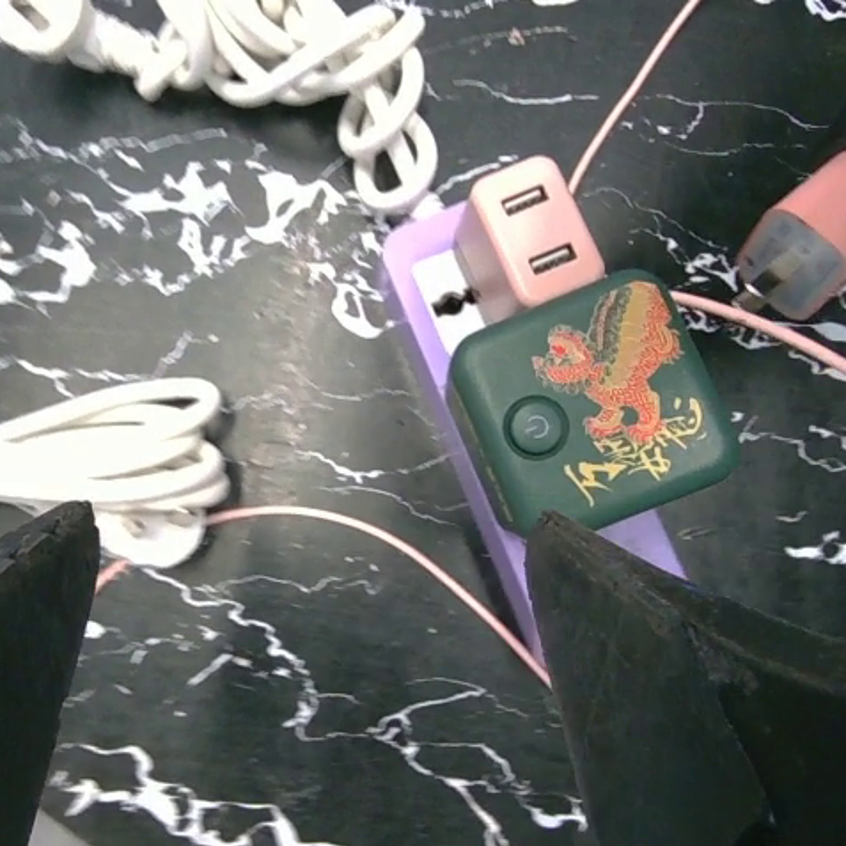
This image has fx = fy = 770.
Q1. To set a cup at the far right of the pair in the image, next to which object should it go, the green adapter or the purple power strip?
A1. the green adapter

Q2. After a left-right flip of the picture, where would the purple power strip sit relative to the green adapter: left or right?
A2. right

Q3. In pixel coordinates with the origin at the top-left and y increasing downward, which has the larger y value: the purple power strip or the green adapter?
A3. the green adapter

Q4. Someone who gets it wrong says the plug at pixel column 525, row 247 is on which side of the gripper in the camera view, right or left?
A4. left

